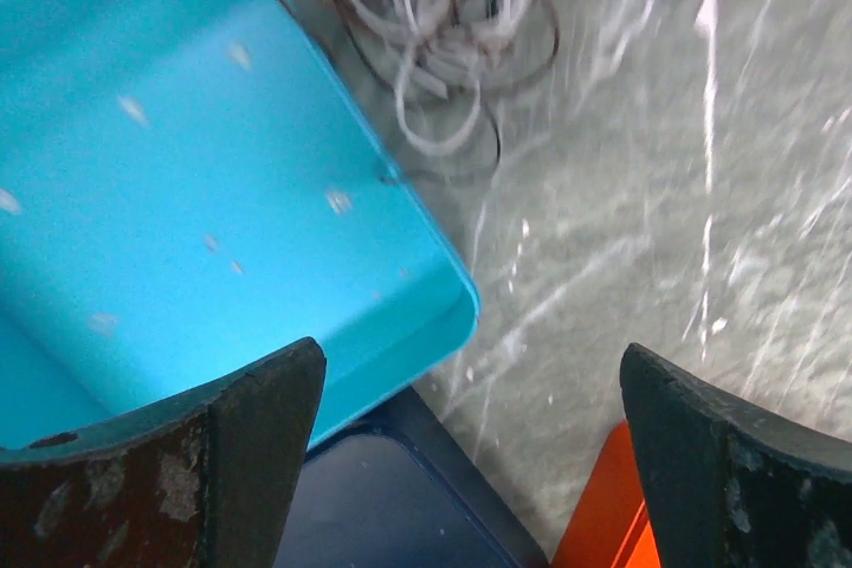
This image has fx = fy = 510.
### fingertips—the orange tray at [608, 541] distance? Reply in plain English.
My estimate: 18.2 centimetres.

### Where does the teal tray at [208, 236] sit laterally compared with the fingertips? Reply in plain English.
Should be 12.4 centimetres to the left.

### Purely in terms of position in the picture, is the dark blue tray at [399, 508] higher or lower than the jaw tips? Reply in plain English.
The dark blue tray at [399, 508] is lower in the picture.

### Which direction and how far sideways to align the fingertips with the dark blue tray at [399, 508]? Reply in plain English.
Probably 3.4 centimetres to the left.

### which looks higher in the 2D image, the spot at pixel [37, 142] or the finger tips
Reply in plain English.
In the 2D image, the spot at pixel [37, 142] appears higher than the finger tips.

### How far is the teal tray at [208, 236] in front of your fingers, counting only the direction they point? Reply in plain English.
Something like 8.3 centimetres.

